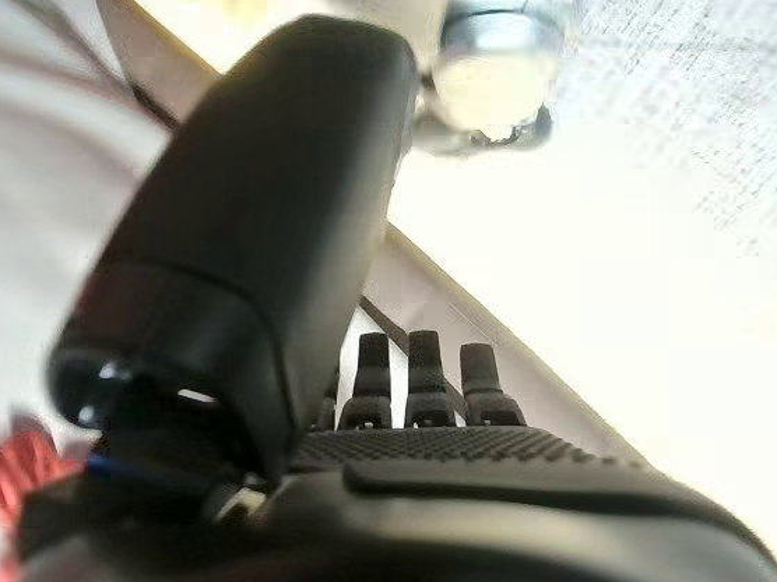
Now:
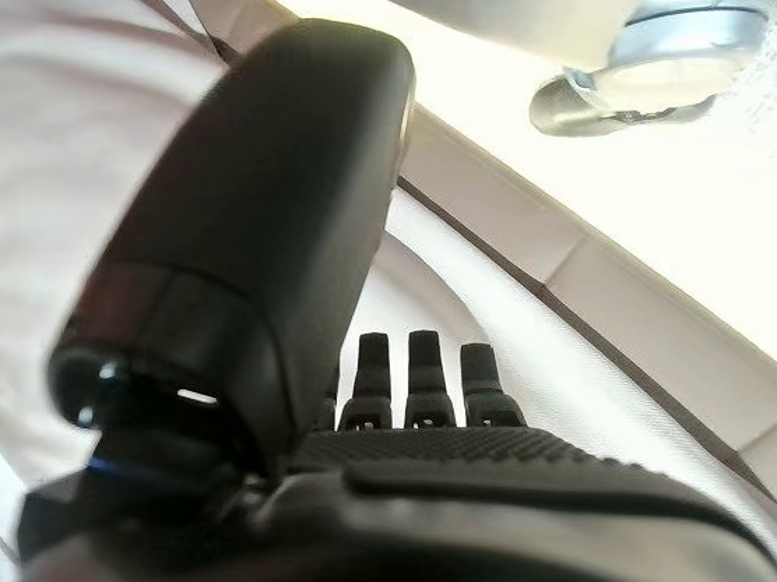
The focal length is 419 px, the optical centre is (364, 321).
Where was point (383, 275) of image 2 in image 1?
hidden
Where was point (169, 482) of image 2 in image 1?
on the gripper
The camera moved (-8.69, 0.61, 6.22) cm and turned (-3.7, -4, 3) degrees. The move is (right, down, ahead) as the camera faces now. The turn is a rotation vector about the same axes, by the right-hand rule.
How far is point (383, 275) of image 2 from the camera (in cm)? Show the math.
In image 1: hidden, so can't triangulate
Estimated depth ~ 36.9 cm
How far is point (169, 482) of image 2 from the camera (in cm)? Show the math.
In image 1: it moves with the camera, so can't triangulate
Estimated depth ~ 5.4 cm
